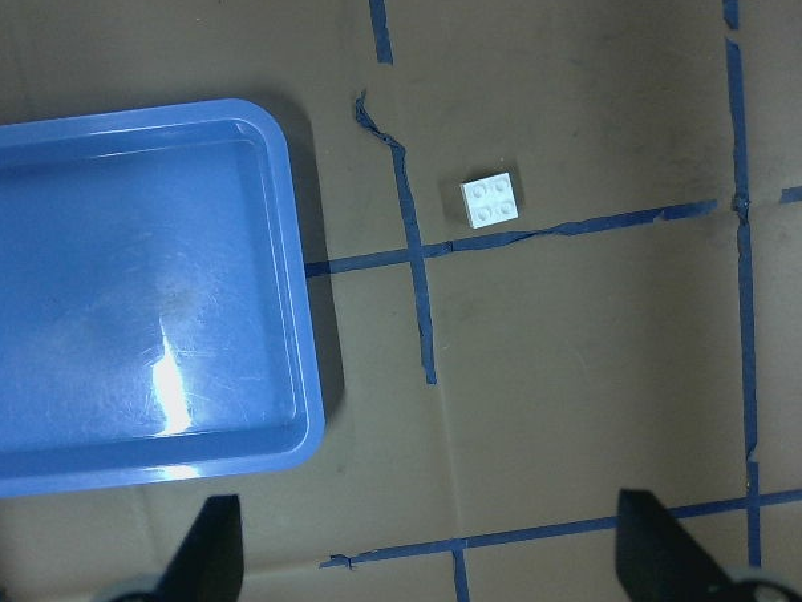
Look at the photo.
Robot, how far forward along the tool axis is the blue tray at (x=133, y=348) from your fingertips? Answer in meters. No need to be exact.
About 0.31 m, forward only.

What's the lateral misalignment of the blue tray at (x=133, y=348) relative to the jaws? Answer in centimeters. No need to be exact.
Estimate: 20 cm to the left.

